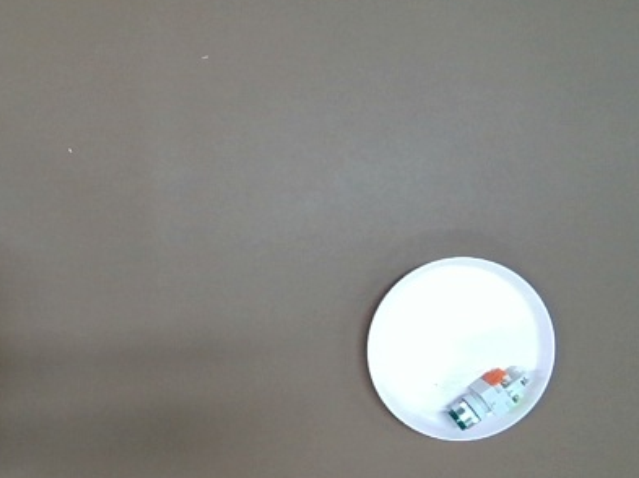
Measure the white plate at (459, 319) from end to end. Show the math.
Actual size: about 18.6 cm
Edge pixels: (368, 348), (555, 348)
Size in pixels = 555 - 368 = 187 px
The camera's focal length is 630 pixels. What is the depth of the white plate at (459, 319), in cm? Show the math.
Depth = focal length * actual size / size in pixels = 630 * 18.6 / 187 = 62.7 cm
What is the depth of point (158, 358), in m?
0.66
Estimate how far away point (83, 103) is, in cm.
64.4
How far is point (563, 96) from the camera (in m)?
0.62
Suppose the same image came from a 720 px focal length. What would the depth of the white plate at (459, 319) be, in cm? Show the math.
Depth = focal length * actual size / size in pixels = 720 * 18.6 / 187 = 71.6 cm
